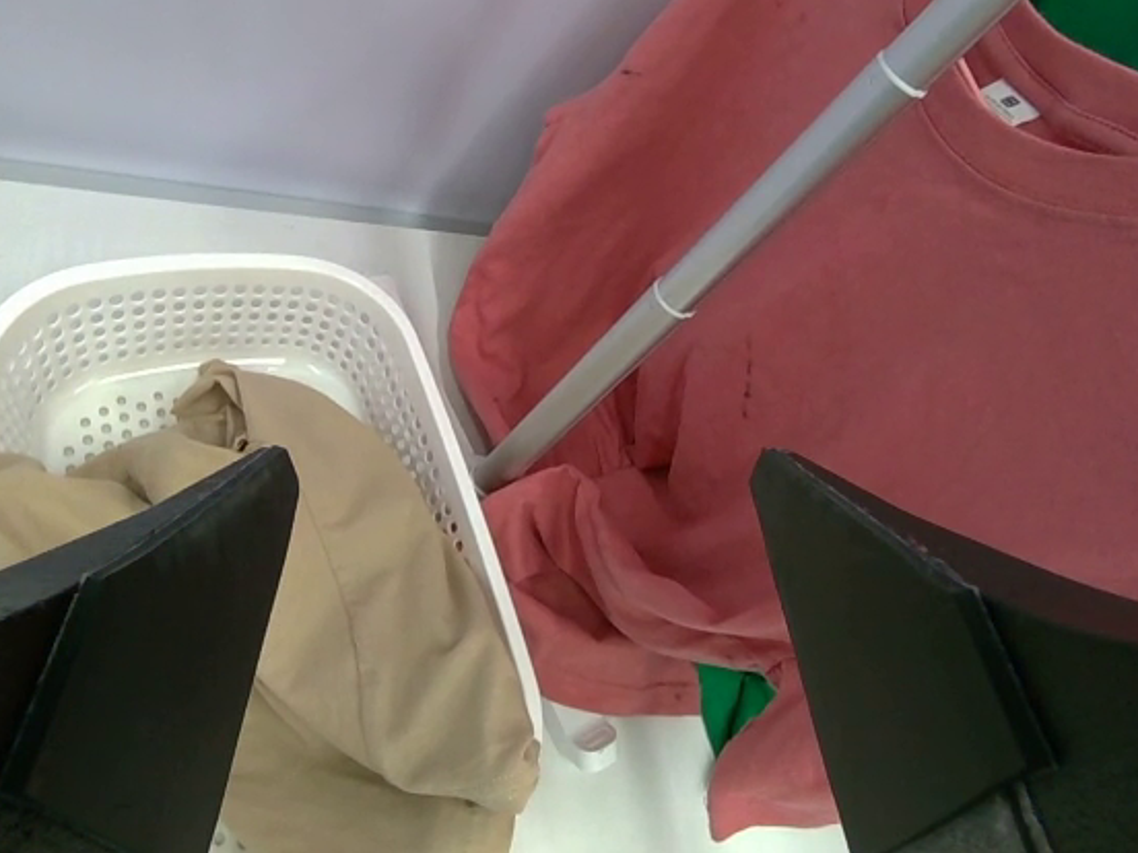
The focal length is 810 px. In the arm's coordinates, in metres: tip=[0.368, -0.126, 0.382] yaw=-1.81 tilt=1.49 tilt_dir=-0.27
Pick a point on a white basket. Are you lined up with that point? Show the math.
White basket: pixel (77, 367)
Going straight down, the gripper lands at: (263, 760)
Offset right in the image: about -0.148 m
Offset up in the image: about 0.202 m
Image right, in the arm's axes = (cos(yaw), sin(yaw)) = (cos(-1.81), sin(-1.81)) = (-0.237, -0.972)
Image up, in the arm's axes = (-sin(yaw), cos(yaw)) = (0.972, -0.237)
Move = offset right * image right + offset up * image up = -0.148 * (-0.237, -0.972) + 0.202 * (0.972, -0.237) = (0.231, 0.096) m
Target = tip + move = (0.368, -0.126) + (0.231, 0.096) = (0.599, -0.030) m
Distance to move = sqrt(0.231^2 + 0.096^2) = 0.250 m
Lined up (within 0.02 m)? 0.250 >= 0.02, so no
